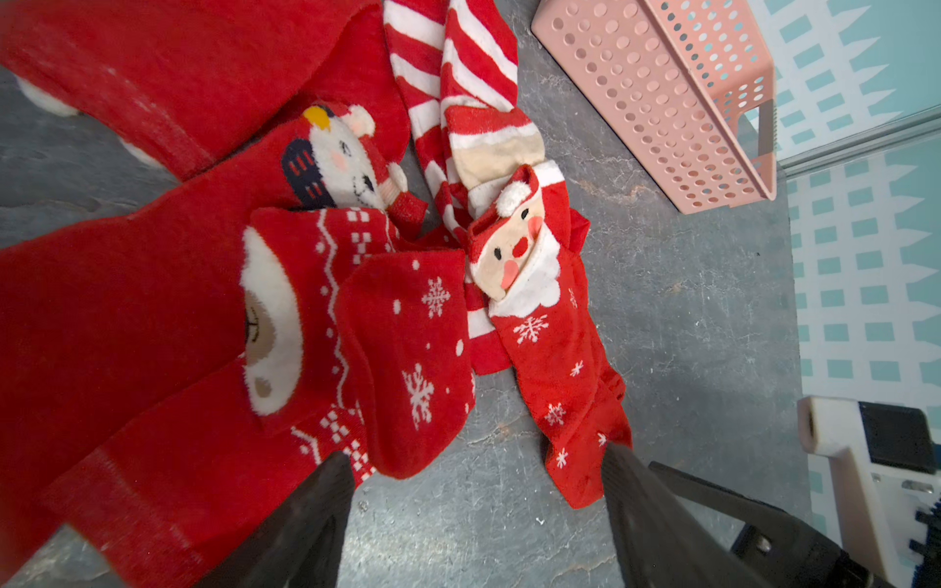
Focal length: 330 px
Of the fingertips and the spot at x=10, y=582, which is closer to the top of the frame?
the fingertips
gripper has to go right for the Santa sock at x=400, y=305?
no
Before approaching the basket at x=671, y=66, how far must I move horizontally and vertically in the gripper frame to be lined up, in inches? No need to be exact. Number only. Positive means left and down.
[-6, -5]
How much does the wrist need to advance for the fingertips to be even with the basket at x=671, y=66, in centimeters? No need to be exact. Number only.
24
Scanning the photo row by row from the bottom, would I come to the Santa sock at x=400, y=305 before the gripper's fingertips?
no
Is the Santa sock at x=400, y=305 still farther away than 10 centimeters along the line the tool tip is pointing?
no
